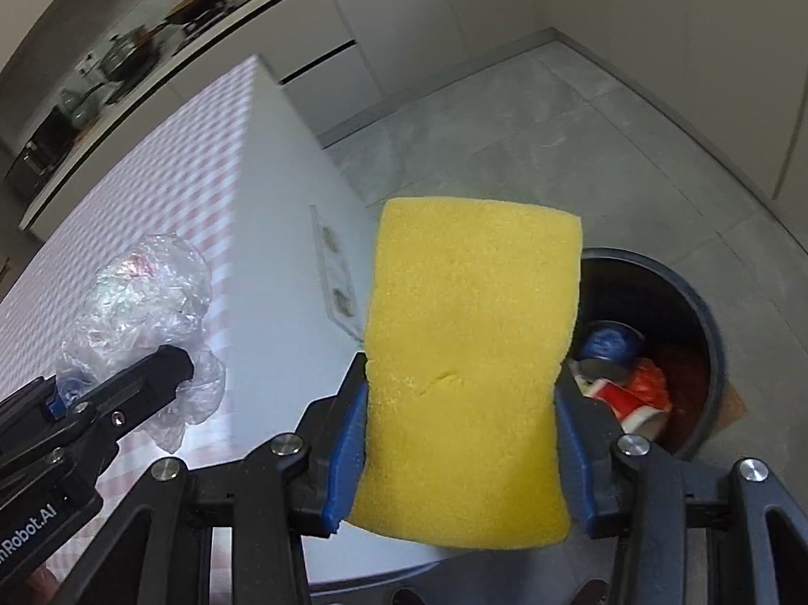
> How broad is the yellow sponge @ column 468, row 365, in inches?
1.9
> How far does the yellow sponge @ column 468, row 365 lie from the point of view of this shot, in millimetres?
104
